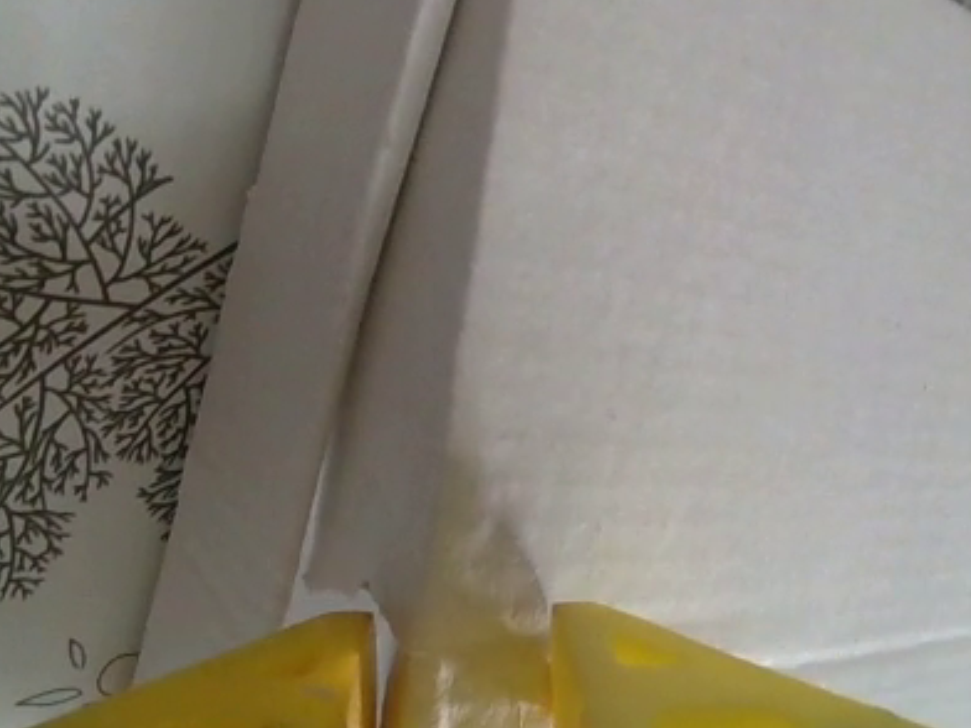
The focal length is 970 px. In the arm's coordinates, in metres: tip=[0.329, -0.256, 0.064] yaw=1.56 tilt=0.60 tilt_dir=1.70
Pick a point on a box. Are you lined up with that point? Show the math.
Box: pixel (761, 278)
Going straight down, the gripper lands at: (465, 656)
Offset right in the picture ~ 0.042 m
Offset up in the picture ~ 0.029 m
Picture right, in the arm's axes = (cos(yaw), sin(yaw)) = (cos(1.56), sin(1.56)) = (0.011, 1.000)
Picture up, in the arm's axes = (-sin(yaw), cos(yaw)) = (-1.000, 0.011)
Move = offset right * picture right + offset up * picture up = 0.042 * (0.011, 1.000) + 0.029 * (-1.000, 0.011) = (-0.029, 0.042) m
Goal = tip + move = (0.329, -0.256) + (-0.029, 0.042) = (0.300, -0.214) m
Distance to move = sqrt((-0.029)**2 + 0.042**2) = 0.051 m
Lined up (within 0.02 m)? 0.051 >= 0.02, so no
